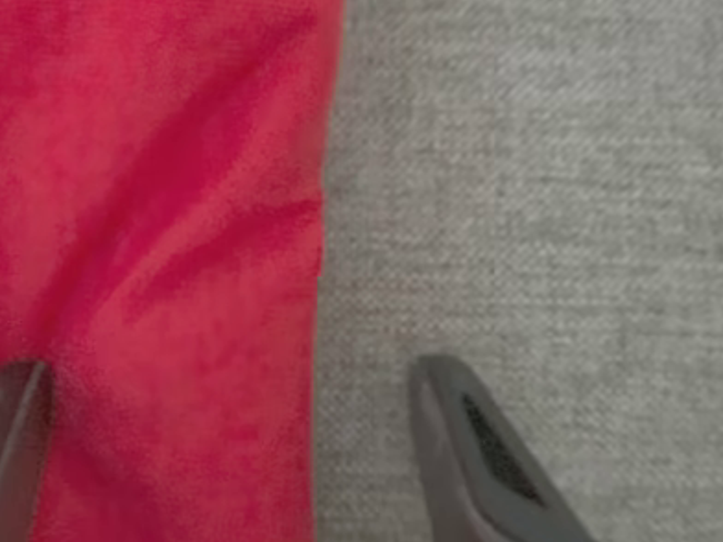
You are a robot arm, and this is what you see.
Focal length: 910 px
- range to point [685, 133]: 11.5 cm
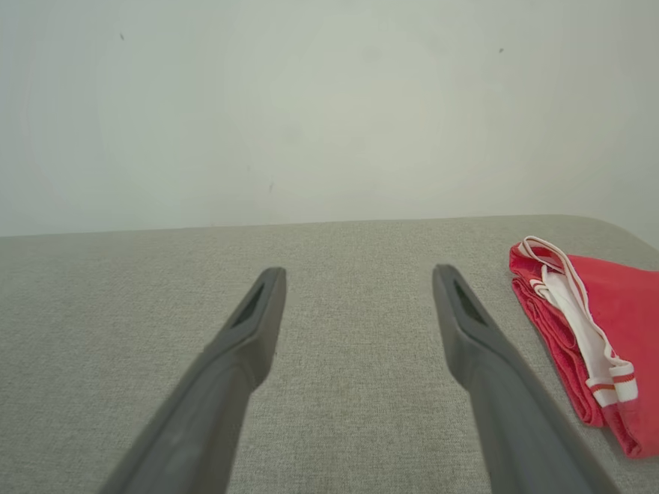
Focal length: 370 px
- range to point [272, 63]: 59.1 cm
